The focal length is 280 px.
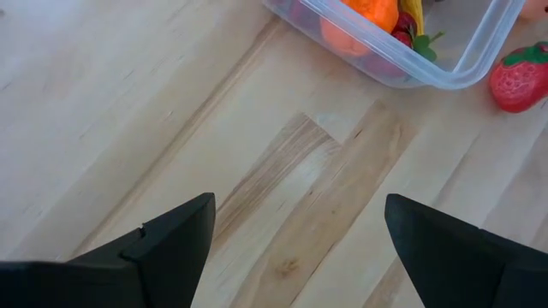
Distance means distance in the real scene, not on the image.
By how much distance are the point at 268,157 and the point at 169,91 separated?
86 mm

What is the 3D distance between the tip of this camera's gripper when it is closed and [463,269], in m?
0.06

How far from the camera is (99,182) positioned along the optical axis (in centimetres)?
19.1

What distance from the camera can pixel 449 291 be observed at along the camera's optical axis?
0.241 feet

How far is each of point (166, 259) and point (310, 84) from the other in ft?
0.58

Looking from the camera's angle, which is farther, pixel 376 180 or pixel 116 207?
pixel 376 180

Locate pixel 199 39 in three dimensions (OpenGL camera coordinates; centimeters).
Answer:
(-5.7, 8.7, -20.4)

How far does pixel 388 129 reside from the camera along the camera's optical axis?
0.22 metres

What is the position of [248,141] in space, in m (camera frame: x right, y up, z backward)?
(-0.021, 0.012, -0.206)

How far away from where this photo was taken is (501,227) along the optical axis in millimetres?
232

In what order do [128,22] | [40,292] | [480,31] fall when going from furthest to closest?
[128,22], [480,31], [40,292]

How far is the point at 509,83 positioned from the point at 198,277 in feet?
0.85

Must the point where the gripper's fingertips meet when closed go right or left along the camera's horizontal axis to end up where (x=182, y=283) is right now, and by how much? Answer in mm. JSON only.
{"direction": "left", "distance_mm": 37}

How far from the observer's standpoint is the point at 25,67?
0.616 ft

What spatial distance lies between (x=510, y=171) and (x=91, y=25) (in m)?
0.35

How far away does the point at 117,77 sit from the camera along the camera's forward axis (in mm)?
196

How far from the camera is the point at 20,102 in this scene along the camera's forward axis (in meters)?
0.19

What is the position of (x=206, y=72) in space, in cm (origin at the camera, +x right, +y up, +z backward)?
(-5.1, 6.3, -20.4)

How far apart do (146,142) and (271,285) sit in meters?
0.14

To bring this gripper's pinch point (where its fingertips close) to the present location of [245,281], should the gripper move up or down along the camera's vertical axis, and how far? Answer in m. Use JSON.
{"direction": "down", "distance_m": 0.071}

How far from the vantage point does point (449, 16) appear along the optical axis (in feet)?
0.77

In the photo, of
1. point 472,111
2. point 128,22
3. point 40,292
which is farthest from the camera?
point 472,111

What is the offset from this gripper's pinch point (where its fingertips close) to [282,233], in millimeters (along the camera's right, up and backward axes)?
(-5, -37, -97)

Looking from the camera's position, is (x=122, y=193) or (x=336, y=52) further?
(x=336, y=52)

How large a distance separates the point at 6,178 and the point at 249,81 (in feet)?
0.58

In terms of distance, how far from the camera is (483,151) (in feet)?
0.77

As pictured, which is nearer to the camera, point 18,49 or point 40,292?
point 40,292
